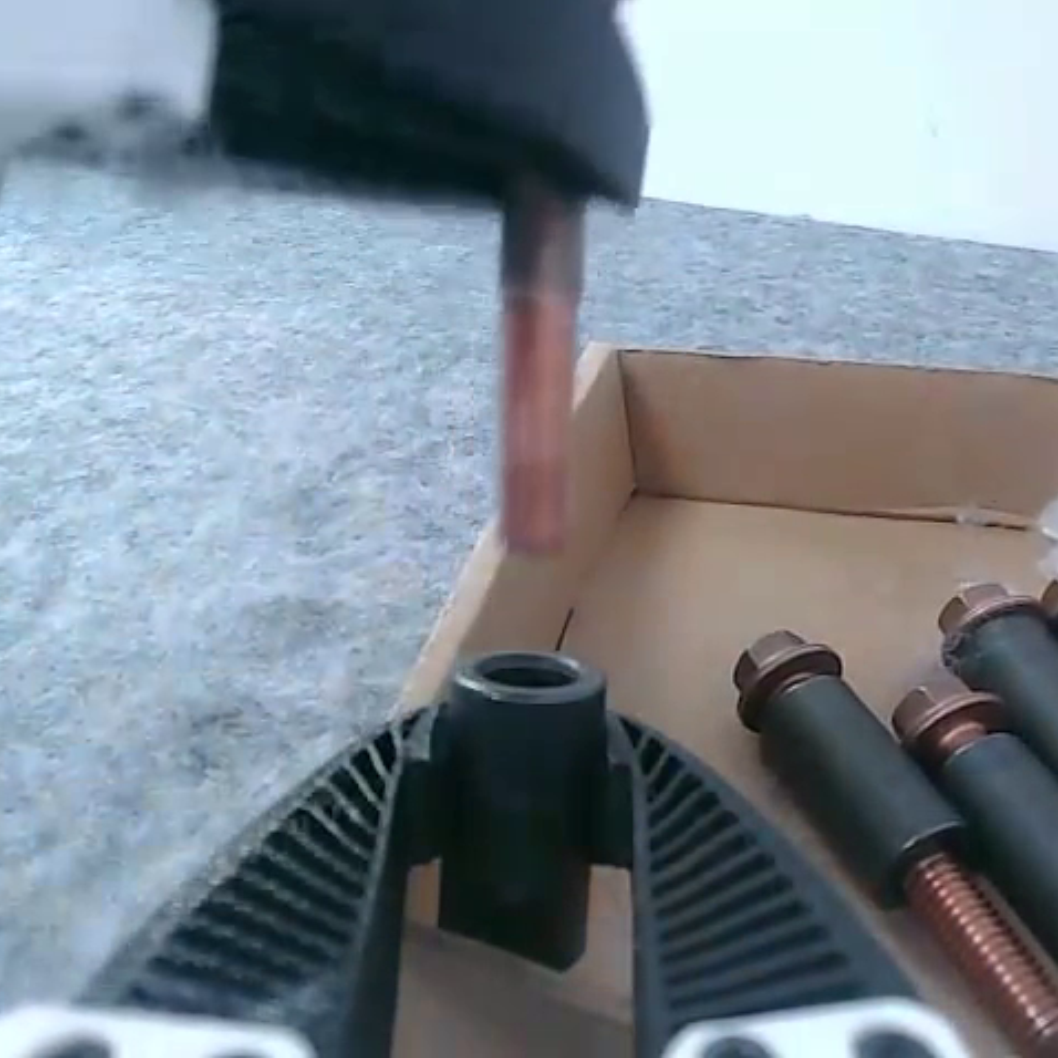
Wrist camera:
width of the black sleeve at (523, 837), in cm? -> 2
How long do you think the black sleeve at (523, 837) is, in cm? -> 4
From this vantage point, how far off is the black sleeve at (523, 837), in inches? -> 5
